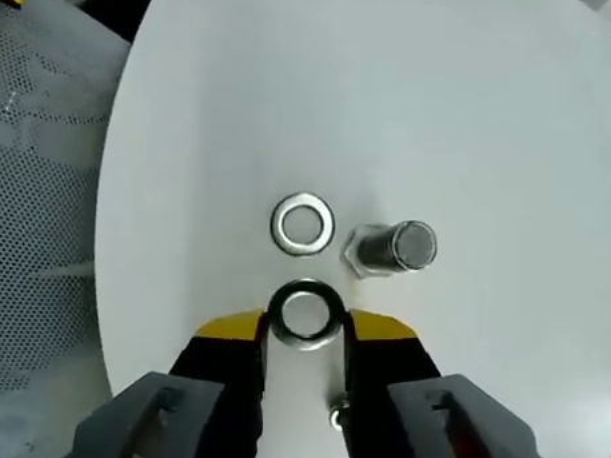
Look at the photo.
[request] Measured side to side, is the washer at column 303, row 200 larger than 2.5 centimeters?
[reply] Yes.
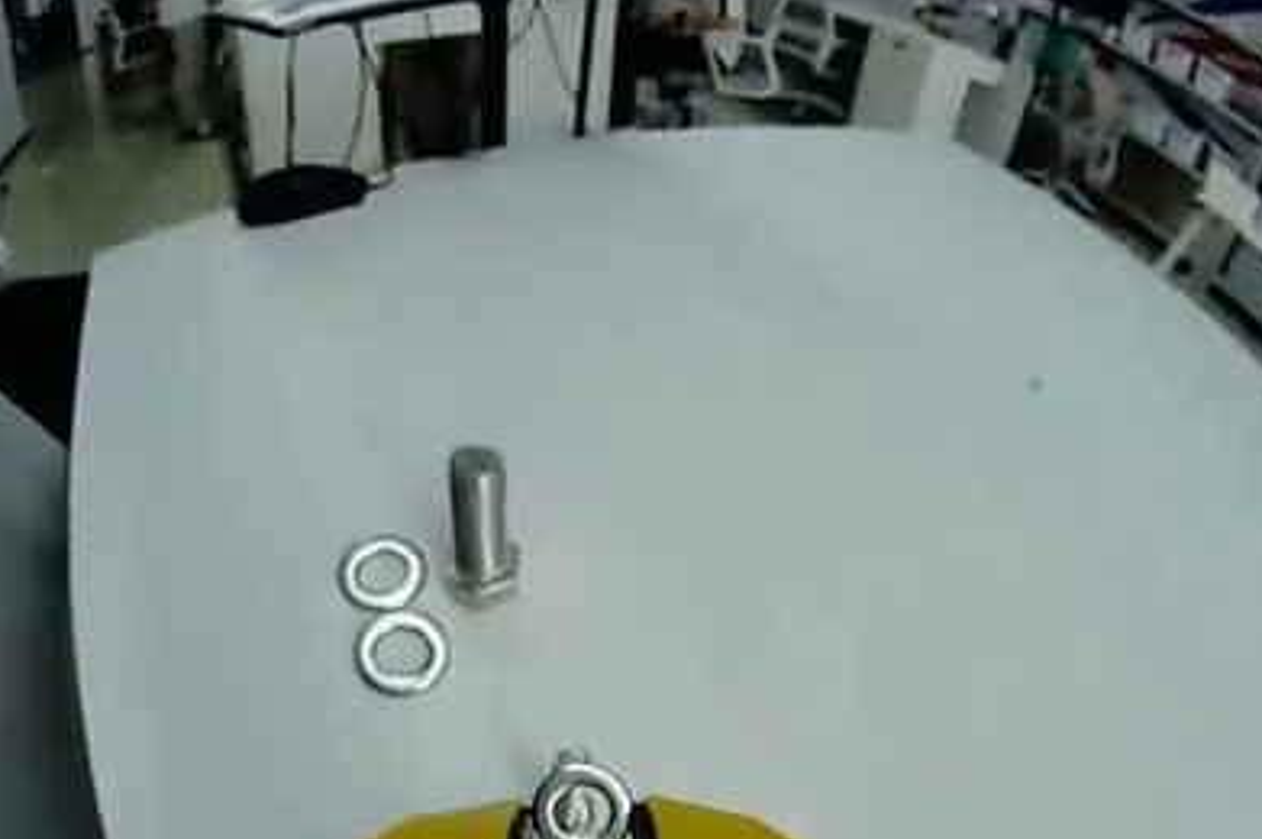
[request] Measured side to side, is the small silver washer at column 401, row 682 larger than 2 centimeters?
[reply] Yes.
